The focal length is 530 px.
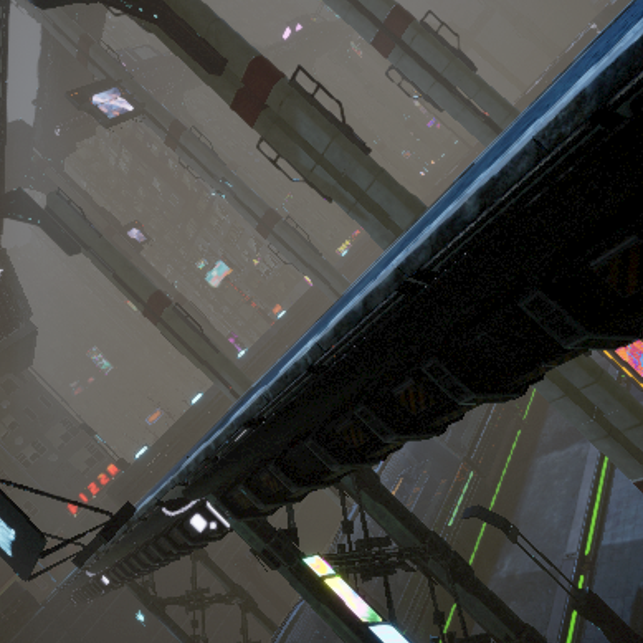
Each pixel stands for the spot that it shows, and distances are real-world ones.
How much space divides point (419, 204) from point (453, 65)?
10.9 metres

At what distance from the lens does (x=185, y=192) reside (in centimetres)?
6743

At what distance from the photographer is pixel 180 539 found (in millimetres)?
13490

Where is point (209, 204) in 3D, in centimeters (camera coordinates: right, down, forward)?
(-1470, -1561, 6709)

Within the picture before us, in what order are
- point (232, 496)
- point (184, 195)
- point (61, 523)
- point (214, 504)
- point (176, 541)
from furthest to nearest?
1. point (184, 195)
2. point (61, 523)
3. point (176, 541)
4. point (214, 504)
5. point (232, 496)

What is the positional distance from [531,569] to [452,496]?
417 cm

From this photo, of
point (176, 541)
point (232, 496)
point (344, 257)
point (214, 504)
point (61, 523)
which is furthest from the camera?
point (344, 257)

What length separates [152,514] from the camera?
13.2m

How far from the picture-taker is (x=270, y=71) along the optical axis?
1592cm

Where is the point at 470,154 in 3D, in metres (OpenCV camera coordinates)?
(17.29, -19.78, 60.35)

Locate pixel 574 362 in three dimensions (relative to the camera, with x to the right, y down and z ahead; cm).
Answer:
(759, 112, 1642)

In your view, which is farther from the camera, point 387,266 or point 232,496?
point 232,496

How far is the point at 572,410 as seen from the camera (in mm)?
17517

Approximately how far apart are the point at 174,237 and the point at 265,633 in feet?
174

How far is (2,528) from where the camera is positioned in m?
11.6

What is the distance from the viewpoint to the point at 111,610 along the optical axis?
107 ft

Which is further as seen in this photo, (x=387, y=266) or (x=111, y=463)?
(x=111, y=463)

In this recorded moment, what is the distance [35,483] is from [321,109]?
38599 millimetres

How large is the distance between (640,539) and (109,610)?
28.6 m

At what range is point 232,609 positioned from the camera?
35.8 m

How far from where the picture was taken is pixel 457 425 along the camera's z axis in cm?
3108

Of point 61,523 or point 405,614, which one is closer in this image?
point 405,614

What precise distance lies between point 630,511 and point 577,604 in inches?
240
